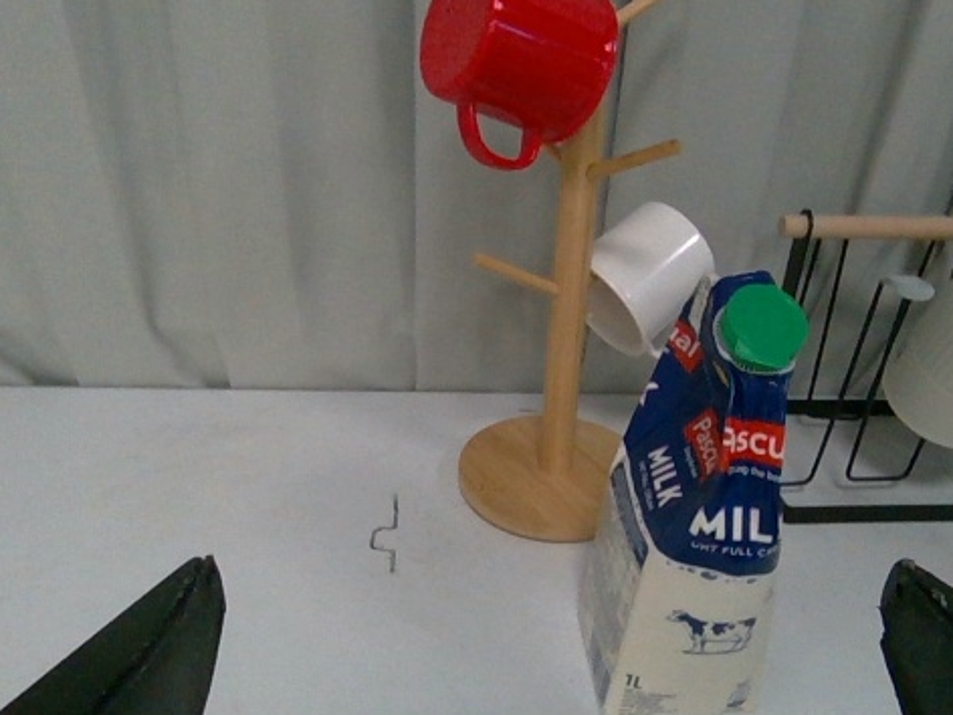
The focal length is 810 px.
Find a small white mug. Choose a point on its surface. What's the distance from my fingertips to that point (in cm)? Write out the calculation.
Where the fingertips would meet: at (534, 566), depth ≈ 10.2 cm
Small white mug: at (651, 261), depth ≈ 45.1 cm
Ahead = object depth − fingertip depth = 45.1 − 10.2 = 34.9 cm
Right of the fingertips ≈ 9.6 cm
Down from the fingertips ≈ -9.7 cm
Total distance = √(ahead² + right² + down²) = √(34.9² + 9.6² + (-9.7)²) = 37.5 cm
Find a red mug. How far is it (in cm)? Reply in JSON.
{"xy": [515, 41], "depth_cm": 34.3}
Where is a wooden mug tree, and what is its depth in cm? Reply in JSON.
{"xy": [534, 473], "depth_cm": 51.5}
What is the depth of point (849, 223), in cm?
46.8
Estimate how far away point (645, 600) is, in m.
0.33
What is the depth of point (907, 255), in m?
0.53
